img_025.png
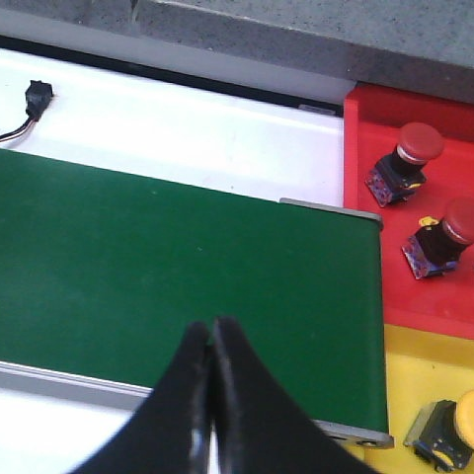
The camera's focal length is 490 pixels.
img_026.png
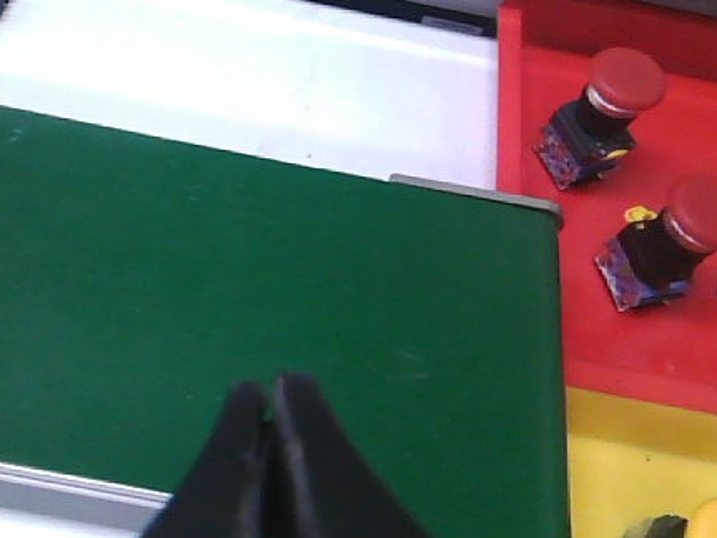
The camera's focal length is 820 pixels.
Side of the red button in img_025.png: right.
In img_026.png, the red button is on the right.
